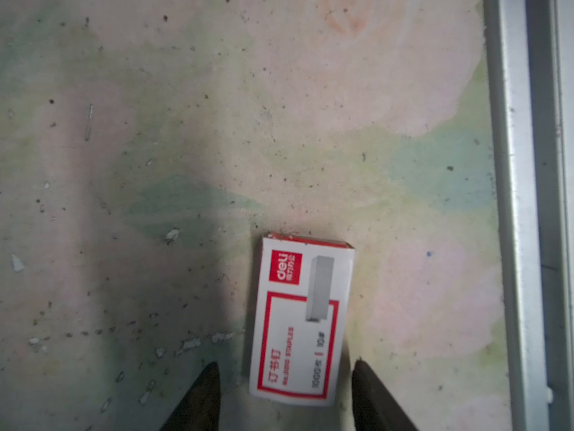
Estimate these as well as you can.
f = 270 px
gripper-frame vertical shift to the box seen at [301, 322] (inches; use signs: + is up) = 0.7
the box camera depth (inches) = 3.5
